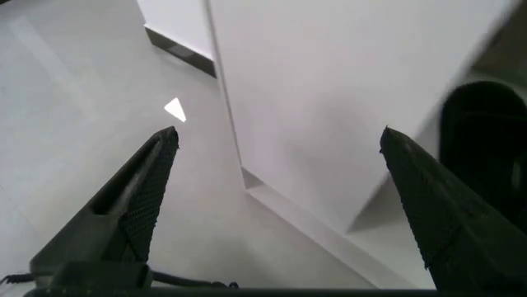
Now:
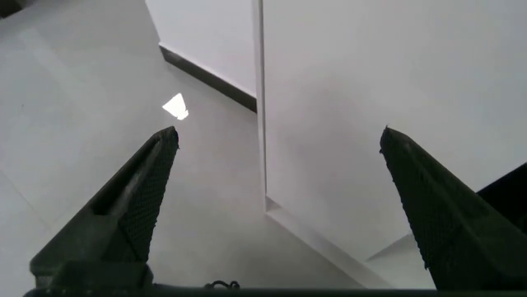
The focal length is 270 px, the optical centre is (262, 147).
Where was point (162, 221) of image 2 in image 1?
hidden
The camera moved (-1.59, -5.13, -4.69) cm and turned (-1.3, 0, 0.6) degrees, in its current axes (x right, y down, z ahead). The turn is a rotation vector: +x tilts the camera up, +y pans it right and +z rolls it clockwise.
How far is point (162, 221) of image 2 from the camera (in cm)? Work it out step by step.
Same point in image 1: hidden, so can't triangulate
Estimated depth ≈ 61.6 cm
